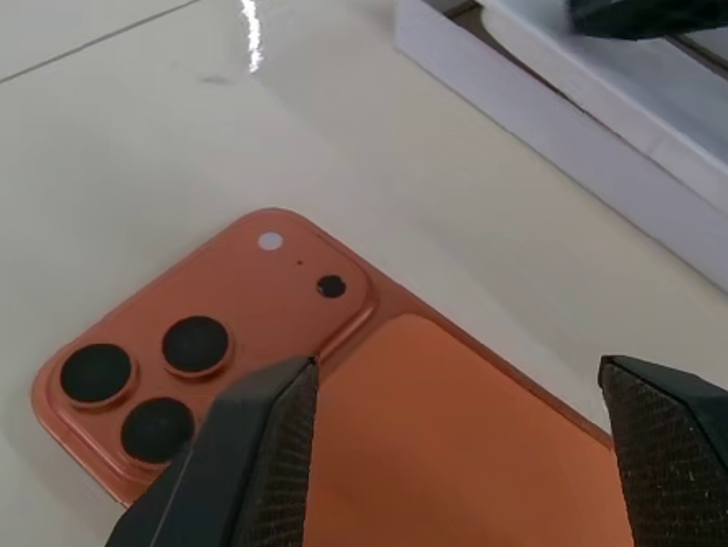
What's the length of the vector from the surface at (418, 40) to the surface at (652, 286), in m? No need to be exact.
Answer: Around 0.11 meters
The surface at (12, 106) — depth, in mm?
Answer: Around 196 millimeters
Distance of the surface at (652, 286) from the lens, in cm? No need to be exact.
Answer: Around 17 centimeters
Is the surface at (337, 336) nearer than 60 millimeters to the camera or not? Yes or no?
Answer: No
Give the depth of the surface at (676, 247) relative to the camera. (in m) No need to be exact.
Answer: Around 0.18 meters
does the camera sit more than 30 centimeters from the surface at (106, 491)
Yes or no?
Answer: No
